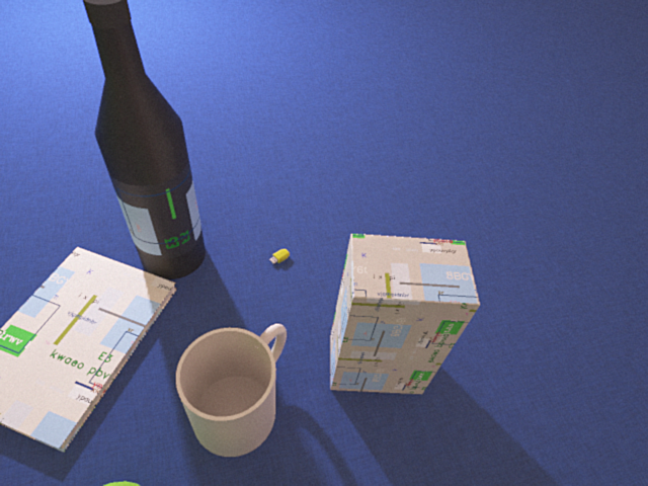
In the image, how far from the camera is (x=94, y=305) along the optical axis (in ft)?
1.619

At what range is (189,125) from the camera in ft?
2.368

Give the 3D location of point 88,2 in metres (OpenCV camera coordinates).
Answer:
(-0.164, -0.168, 0.320)

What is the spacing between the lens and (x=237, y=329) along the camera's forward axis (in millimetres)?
395

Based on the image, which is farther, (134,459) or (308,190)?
(308,190)

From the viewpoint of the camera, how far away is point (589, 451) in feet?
1.481

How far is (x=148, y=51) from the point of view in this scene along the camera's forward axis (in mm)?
850

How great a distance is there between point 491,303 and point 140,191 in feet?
1.351

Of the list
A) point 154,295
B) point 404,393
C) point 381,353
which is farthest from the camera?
point 154,295

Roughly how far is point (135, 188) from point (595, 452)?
20.11 inches

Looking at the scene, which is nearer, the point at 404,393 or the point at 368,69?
the point at 404,393

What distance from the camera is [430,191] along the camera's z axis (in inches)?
26.41

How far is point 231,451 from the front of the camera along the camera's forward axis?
40.6cm

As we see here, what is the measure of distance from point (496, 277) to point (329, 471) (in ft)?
1.026

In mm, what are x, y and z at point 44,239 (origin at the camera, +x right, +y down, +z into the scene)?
(-340, -4, 558)

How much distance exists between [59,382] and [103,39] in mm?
313

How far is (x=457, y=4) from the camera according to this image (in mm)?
1099

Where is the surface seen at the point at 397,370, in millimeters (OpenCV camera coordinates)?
(69, 119, 429)

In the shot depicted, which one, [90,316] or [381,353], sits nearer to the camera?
[381,353]

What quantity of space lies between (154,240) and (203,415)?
0.681ft

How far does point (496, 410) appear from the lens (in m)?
0.469

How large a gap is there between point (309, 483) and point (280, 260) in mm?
248

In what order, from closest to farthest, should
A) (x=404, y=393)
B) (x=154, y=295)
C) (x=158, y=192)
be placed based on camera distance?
(x=158, y=192), (x=404, y=393), (x=154, y=295)
